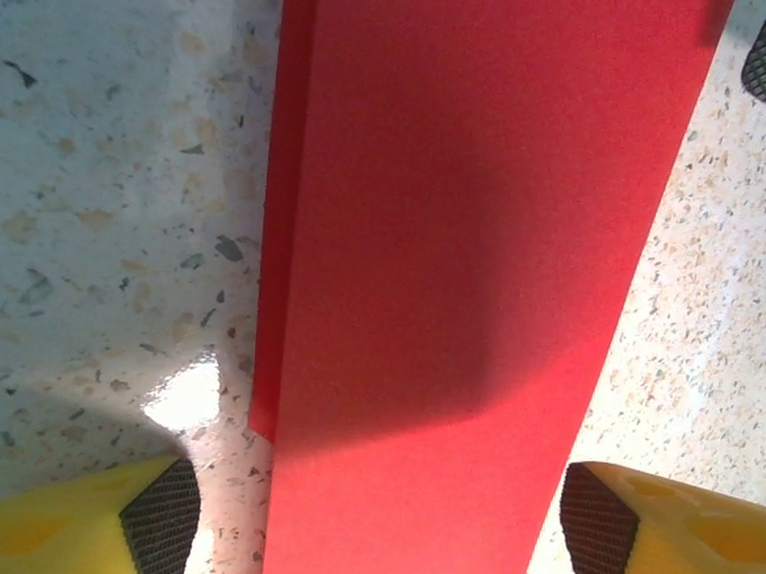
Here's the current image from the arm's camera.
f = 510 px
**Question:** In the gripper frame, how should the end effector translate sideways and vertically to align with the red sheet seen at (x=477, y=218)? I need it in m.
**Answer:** 0.017 metres to the right and 0.044 metres up.

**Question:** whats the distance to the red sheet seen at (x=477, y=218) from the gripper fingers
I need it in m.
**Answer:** Around 0.051 metres.

